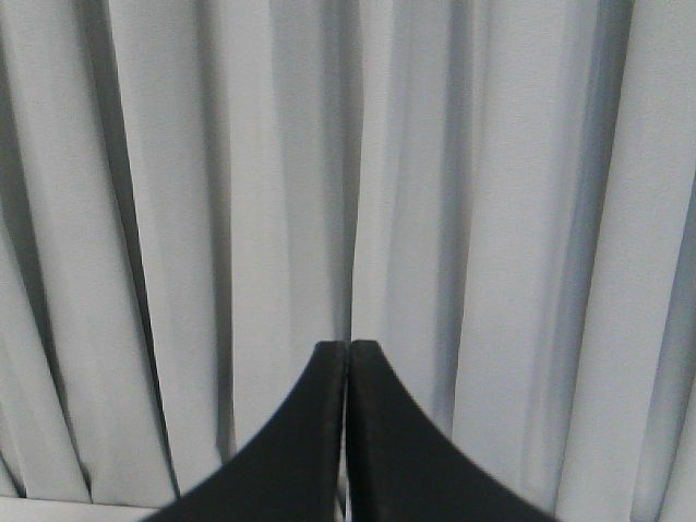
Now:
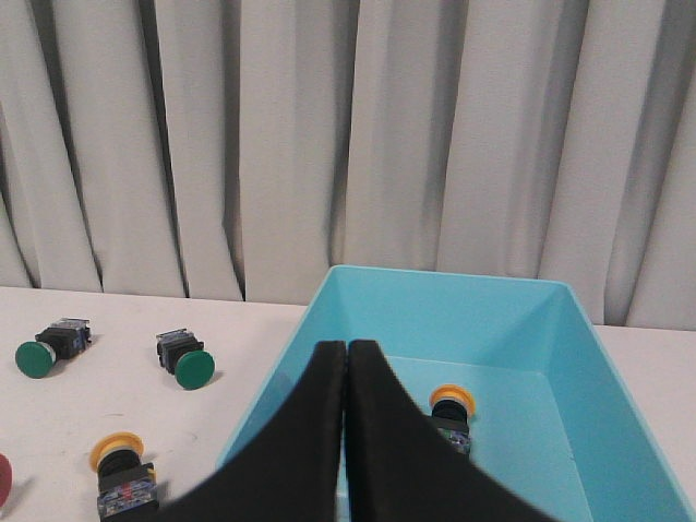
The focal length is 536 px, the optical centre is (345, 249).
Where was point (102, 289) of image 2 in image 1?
[90, 500]
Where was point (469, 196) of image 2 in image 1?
[480, 423]
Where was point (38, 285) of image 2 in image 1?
[24, 495]
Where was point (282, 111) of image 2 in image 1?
[276, 344]
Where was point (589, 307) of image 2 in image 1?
out of view
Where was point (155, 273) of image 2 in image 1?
[145, 487]
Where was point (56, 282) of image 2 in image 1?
[42, 493]
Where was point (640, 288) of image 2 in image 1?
[668, 509]
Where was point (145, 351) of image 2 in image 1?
out of view
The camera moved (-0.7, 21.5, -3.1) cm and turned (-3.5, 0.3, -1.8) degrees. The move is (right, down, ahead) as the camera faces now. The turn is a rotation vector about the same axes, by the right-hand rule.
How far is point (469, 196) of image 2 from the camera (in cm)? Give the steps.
Same point in image 1: (480, 423)
Lens distortion: small
Corrected for the turn = (480, 423) rotated by (3.5, -0.3, 1.8) degrees = (470, 391)
Parallax in y = 391 - 196 = 195 px
Pixels from centre = 391 - 249 = 142 px
Depth = (focal length * move down - pixels from centre * move ahead) / parallax = (536 * 21.5 - 142 * (-3.1)) / 195 = (11524 - (-440.2)) / 195 = 11964.2 / 195 = 61.4 cm
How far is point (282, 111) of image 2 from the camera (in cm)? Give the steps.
Same point in image 1: (276, 344)
Lens distortion: small
Corrected for the turn = (276, 344) rotated by (3.5, -0.3, 1.8) degrees = (271, 308)
Parallax in y = 308 - 111 = 197 px
Pixels from centre = 308 - 249 = 59 px
Depth = (focal length * move down - pixels from centre * move ahead) / parallax = (536 * 21.5 - 59 * (-3.1)) / 197 = (11524 - (-182.9)) / 197 = 11706.9 / 197 = 59.4 cm
